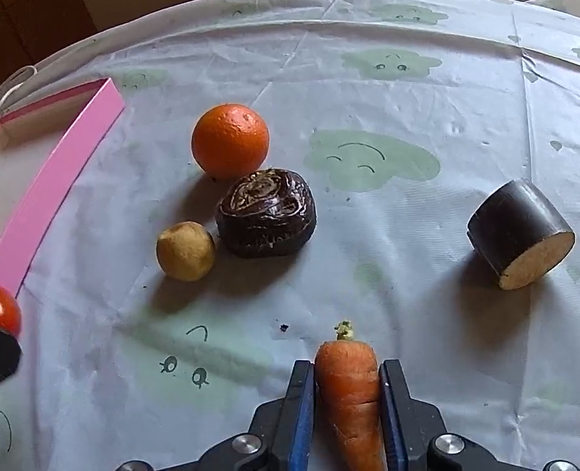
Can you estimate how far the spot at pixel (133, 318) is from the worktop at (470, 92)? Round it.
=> I'd say 9 inches.
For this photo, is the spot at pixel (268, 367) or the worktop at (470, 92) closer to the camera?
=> Going with the spot at pixel (268, 367).
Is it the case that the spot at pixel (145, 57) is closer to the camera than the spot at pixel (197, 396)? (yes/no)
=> no
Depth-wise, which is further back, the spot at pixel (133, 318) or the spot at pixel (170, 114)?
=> It would be the spot at pixel (170, 114).
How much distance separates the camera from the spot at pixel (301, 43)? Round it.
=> Depth: 11 inches.
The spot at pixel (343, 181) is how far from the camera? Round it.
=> Estimated at 7 inches.
